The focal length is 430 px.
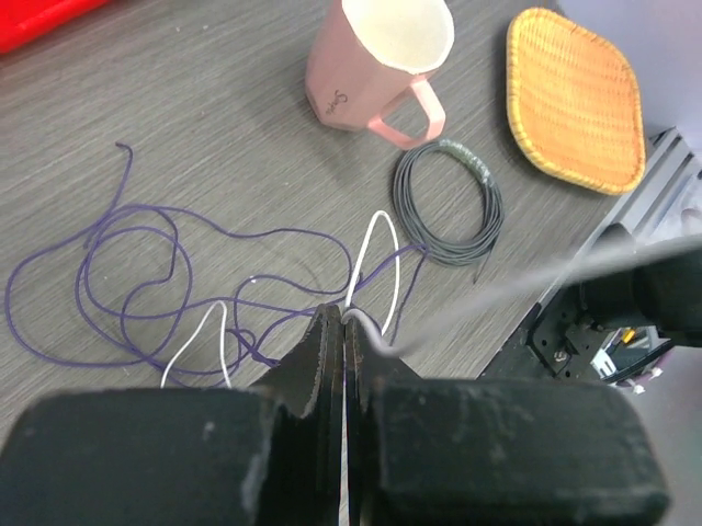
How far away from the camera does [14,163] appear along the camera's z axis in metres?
0.272

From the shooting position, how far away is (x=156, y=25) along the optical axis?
1.065 ft

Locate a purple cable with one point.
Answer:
(251,236)

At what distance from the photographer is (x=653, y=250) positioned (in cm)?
35.9

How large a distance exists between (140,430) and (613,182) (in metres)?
0.546

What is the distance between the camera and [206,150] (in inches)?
12.69

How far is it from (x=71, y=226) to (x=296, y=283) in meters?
0.155

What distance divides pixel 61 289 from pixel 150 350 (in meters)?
0.066

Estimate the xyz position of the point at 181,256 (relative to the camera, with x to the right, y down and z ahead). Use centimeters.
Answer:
(-12.0, -0.6, 30.1)

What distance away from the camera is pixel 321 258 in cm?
34.3

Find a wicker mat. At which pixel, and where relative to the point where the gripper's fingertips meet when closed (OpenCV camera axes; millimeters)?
(576, 99), offset (264, -212, 346)

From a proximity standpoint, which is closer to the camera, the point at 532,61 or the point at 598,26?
the point at 532,61

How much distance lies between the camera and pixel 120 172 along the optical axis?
0.295 m

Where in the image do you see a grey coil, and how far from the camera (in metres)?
(456, 155), 0.409 metres

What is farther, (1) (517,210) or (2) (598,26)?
(2) (598,26)

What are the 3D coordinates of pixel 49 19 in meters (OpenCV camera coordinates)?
(-0.189, -0.155, 0.267)

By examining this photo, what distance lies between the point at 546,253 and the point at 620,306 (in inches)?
3.28

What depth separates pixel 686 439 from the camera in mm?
472

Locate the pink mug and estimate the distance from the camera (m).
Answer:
(373, 66), 0.269 m

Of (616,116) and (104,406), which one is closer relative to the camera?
(104,406)

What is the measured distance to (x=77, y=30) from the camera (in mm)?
301
